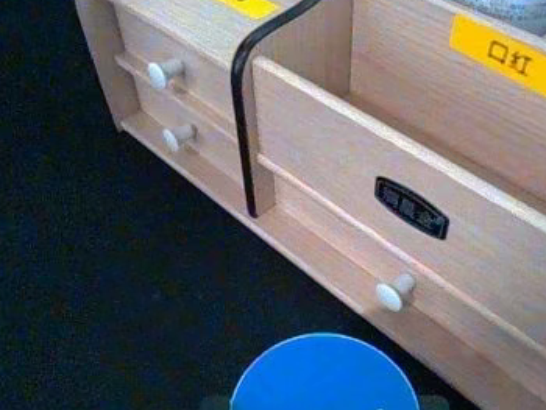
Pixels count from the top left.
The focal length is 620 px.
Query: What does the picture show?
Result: A light wooden organizer with small drawers, pale knobs and yellow labels sits on a dark surface, with a blue rounded object at the bottom edge.
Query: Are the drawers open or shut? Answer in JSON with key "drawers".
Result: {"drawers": "shut"}
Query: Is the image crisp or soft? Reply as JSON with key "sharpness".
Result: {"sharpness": "soft"}
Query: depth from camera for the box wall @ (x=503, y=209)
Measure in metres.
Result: 0.172 m
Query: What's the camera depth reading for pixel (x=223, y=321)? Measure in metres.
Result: 0.258 m
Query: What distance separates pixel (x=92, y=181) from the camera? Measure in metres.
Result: 0.322 m
